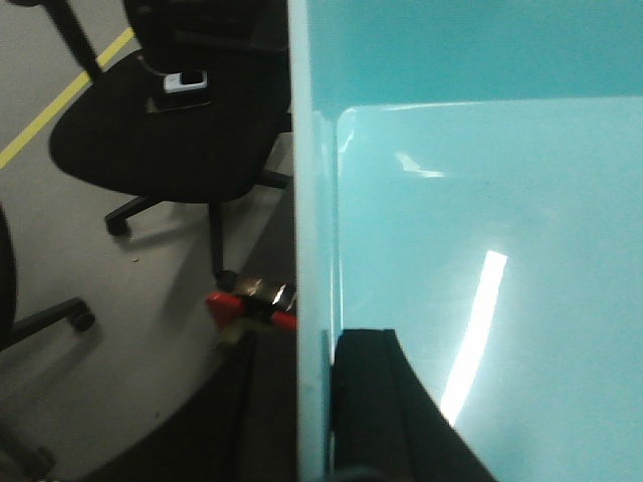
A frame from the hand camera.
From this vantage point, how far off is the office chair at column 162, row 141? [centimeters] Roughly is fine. 108 cm
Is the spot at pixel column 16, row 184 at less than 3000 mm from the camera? yes
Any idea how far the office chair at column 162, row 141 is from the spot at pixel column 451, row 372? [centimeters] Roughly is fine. 100 cm
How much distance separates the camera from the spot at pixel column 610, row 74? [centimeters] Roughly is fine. 22 cm
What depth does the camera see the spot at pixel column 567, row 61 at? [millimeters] 215 mm
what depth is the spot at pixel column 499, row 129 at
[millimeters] 222 mm
